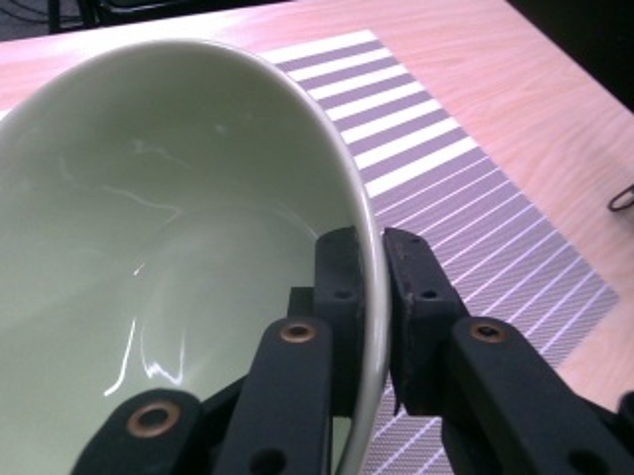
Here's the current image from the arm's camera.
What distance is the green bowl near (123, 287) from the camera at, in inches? About 6.5 inches from the camera.
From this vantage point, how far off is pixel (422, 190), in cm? Somewhere near 30.1 centimetres.
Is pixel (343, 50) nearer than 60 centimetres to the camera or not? Yes.
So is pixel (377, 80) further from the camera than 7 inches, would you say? Yes.
